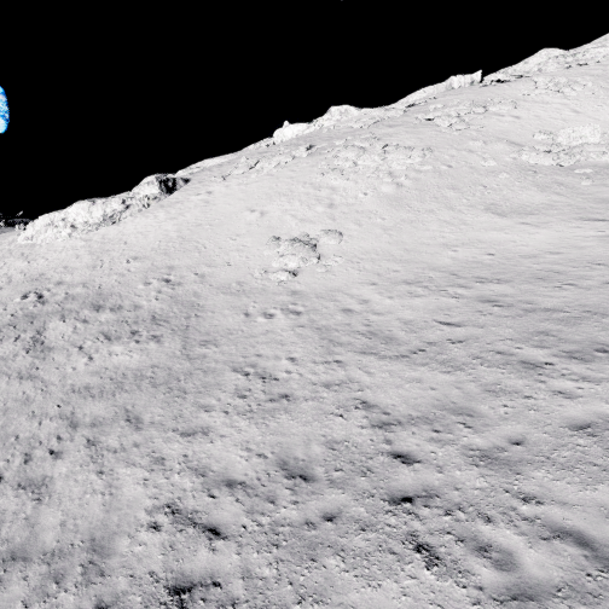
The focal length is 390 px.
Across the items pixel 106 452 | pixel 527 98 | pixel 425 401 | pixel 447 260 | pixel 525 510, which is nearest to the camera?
pixel 525 510

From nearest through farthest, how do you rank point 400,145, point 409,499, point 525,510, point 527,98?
point 525,510
point 409,499
point 400,145
point 527,98

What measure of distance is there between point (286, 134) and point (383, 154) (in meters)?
21.6

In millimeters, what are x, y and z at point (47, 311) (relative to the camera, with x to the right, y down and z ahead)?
(-13260, 321, 20161)

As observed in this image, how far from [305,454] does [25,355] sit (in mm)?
13710

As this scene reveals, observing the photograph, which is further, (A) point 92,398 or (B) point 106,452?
(A) point 92,398

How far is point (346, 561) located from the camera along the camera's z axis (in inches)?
256

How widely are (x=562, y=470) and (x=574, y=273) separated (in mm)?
9486

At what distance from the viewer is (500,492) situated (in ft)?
23.1

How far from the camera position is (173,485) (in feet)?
29.3

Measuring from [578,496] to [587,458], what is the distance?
0.97 m

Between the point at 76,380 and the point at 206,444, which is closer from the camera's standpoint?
the point at 206,444

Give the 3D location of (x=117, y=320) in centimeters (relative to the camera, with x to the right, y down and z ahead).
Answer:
(-863, 73, 1801)

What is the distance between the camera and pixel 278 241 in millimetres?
22026

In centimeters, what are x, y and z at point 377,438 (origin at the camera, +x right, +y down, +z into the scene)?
(170, 308, 896)

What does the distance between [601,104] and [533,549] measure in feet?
127

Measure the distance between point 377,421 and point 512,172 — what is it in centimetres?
2093

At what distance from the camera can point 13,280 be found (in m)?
25.7

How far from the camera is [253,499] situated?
811 centimetres

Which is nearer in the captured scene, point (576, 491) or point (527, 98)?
point (576, 491)

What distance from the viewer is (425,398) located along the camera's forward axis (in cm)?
985

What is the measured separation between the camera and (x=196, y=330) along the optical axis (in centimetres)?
1602

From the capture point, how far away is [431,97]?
1552 inches
